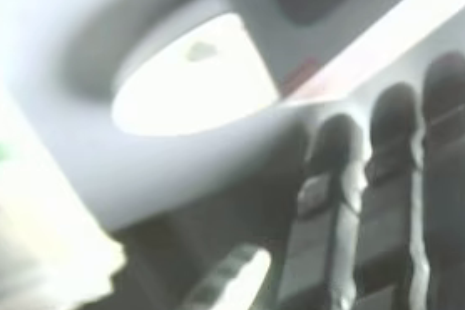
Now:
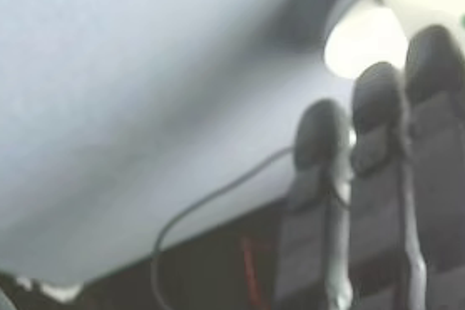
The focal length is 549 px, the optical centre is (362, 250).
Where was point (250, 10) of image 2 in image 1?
[16, 61]
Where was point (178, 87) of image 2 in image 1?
out of view
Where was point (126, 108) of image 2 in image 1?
out of view
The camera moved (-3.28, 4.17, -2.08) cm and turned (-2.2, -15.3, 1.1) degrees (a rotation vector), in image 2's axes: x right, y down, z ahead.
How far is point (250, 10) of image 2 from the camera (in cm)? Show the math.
Match in image 1: (16, 61)
Lens distortion: small
Without the rotation = (16, 61) rotated by (2.2, 15.3, -1.1) degrees = (189, 66)
Shift in x = 189 - 250 = -61 px
Pixels from centre = 189 - 362 = -173 px
Depth = (focal length × move right - pixels from centre × move ahead) / shift = (549 × (-3.28) - (-173) × (-2.08)) / (-61) = (-1800.72 - 359.84) / (-61) = -2160.56 / (-61) = 35.4 cm
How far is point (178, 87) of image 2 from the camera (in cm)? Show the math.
Match in image 1: out of view, so can't triangulate
Depth ≈ 40.3 cm
